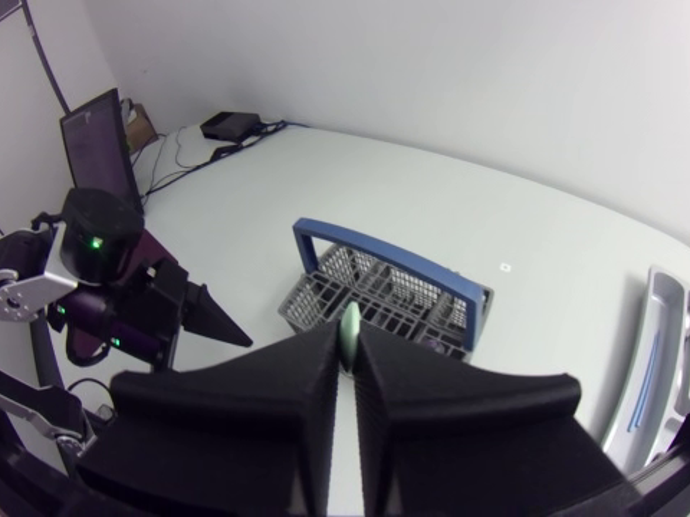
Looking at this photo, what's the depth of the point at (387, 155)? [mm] 776 mm
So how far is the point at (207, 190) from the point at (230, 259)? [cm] 31.8 cm
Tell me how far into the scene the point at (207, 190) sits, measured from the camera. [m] 0.845 m
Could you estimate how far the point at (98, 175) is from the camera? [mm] 835 mm
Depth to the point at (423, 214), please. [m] 0.618 m
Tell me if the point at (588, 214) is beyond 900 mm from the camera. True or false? false
